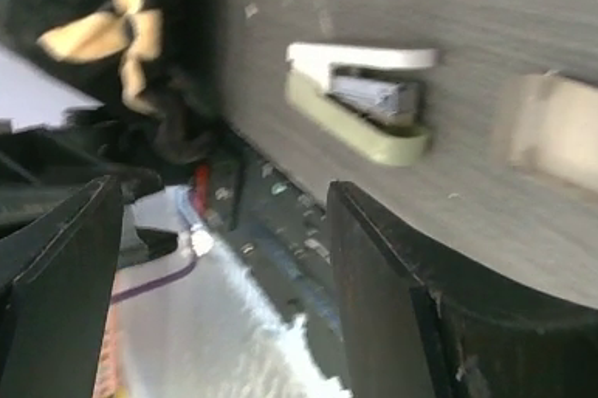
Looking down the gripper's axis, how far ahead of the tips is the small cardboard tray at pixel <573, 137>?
roughly 2.2 inches
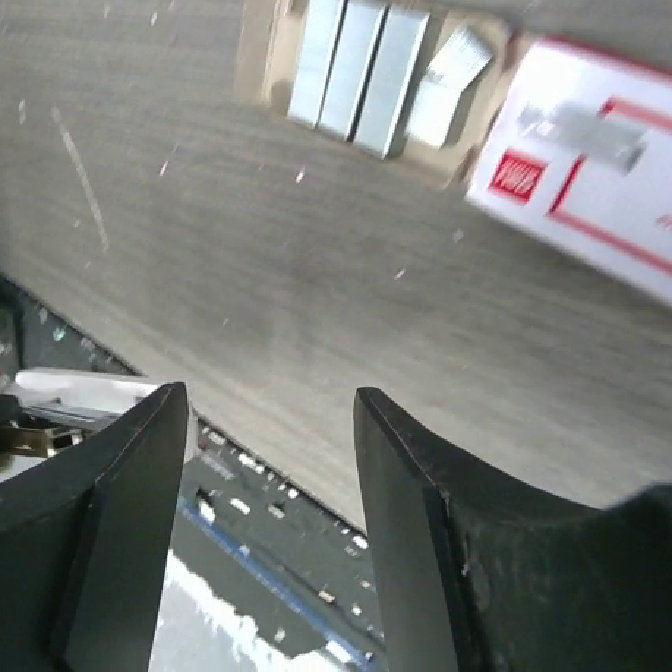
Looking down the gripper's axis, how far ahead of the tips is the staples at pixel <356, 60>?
roughly 3.1 inches
